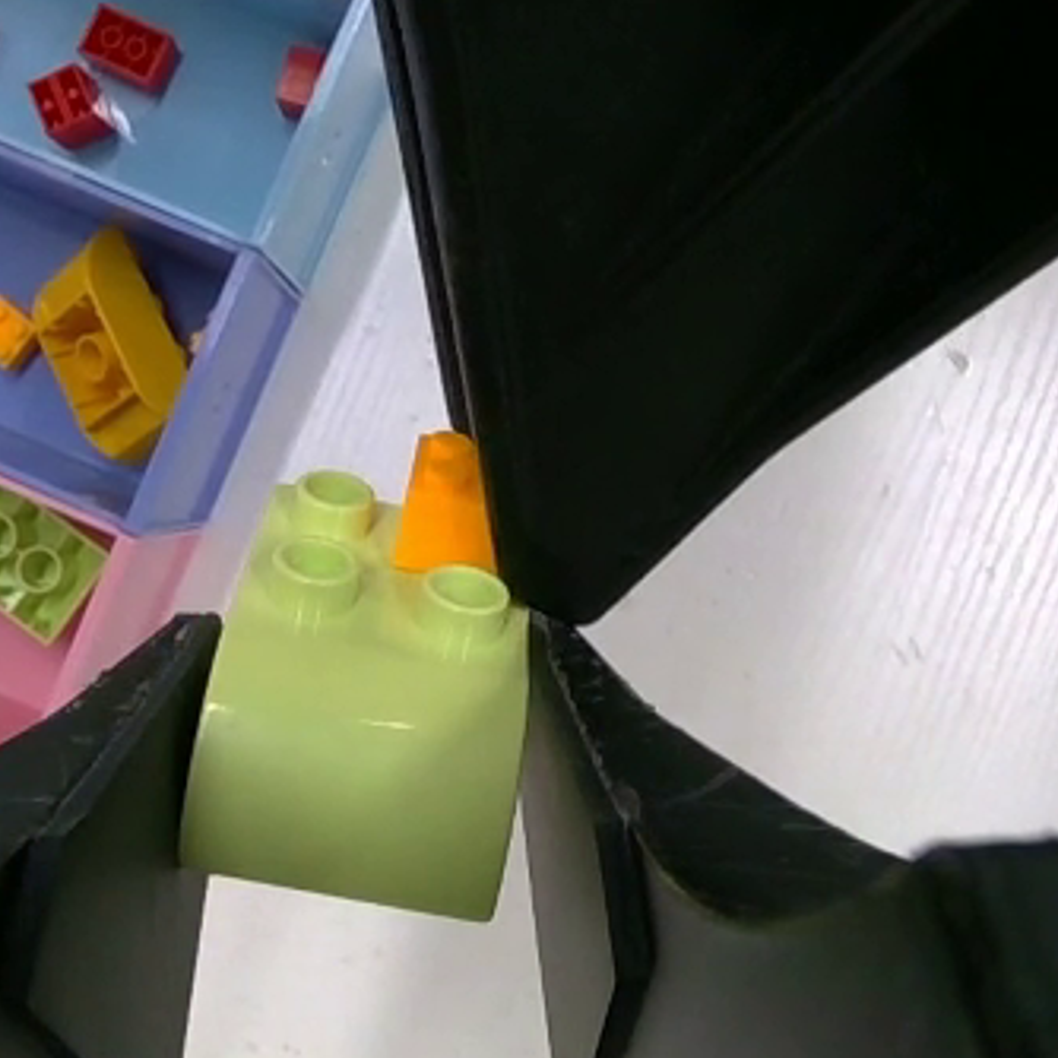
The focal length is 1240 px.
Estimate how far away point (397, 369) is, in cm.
36.5
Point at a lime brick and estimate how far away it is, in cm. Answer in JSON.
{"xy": [350, 739], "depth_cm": 11.7}
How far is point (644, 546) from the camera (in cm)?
12.9
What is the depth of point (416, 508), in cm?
14.0
